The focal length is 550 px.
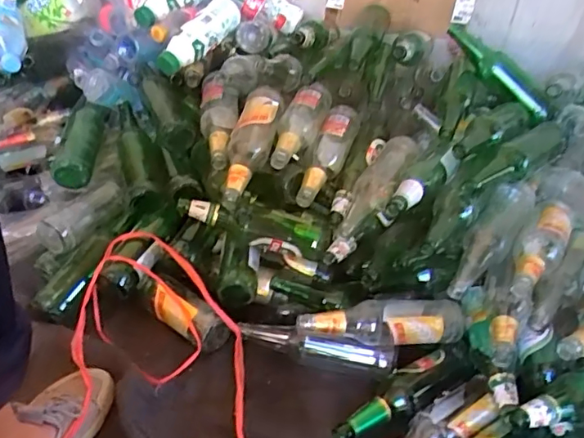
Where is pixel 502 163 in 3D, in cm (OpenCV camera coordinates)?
(34.7, -9.1, 89.9)

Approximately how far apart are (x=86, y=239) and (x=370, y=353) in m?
0.527

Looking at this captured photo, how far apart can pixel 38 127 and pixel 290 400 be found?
756 mm

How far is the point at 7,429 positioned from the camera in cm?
64.9

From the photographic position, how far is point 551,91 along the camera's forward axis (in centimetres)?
100.7

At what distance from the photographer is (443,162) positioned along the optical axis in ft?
2.983

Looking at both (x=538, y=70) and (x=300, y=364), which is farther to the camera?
(x=538, y=70)

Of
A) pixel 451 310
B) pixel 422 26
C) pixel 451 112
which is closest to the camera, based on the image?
pixel 451 310

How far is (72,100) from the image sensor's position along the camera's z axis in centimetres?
118.2

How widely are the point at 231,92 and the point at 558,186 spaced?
60.4 centimetres

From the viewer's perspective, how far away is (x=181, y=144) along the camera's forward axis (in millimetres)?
1020

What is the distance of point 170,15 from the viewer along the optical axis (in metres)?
1.059

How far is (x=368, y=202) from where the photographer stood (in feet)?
2.927

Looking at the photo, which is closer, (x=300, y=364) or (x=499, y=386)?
(x=499, y=386)

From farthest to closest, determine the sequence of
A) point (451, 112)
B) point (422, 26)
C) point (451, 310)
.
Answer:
point (422, 26)
point (451, 112)
point (451, 310)

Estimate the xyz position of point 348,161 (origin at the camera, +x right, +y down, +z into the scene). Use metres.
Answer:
(0.101, -0.104, 0.985)

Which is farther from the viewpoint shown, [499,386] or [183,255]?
[183,255]

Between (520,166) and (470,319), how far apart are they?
26.2 cm

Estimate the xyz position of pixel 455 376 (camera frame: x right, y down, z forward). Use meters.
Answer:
(0.256, 0.246, 0.853)

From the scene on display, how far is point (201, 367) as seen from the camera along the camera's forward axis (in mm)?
864

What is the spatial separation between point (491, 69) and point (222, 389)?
79.8 centimetres

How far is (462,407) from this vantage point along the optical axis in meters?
0.802

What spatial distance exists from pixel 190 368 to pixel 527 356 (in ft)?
1.707
